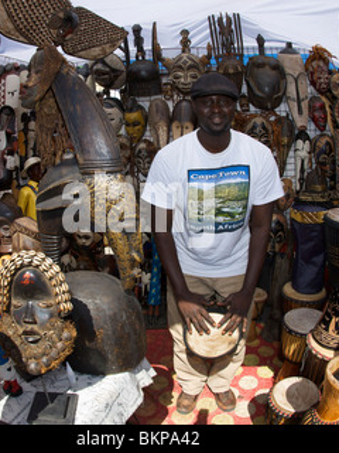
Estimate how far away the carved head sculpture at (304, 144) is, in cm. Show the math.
Endpoints: (303, 129), (303, 154)
True size ≈ 28.2 cm
Size in pixels = 154 - 129 = 25 px
Focal length ≈ 390 px
Distance from the camera = focal length × true size / size in pixels = 390 × 28.2 / 25 = 439.9 cm
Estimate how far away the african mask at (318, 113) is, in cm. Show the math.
Endpoints: (317, 95), (320, 132)
True size ≈ 41.0 cm
Size in pixels = √((320 - 317)² + (132 - 95)²) = 37 px
Distance from the camera = focal length × true size / size in pixels = 390 × 41.0 / 37 = 432.2 cm
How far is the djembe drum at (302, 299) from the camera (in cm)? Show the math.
Endpoints: (281, 296), (326, 296)
True size ≈ 36.6 cm
Size in pixels = 326 - 281 = 45 px
Distance from the camera = focal length × true size / size in pixels = 390 × 36.6 / 45 = 317.2 cm
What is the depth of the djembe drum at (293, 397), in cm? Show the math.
Endpoints: (267, 399), (319, 399)
True size ≈ 28.1 cm
Size in pixels = 319 - 267 = 52 px
Distance from the camera = focal length × true size / size in pixels = 390 × 28.1 / 52 = 210.8 cm
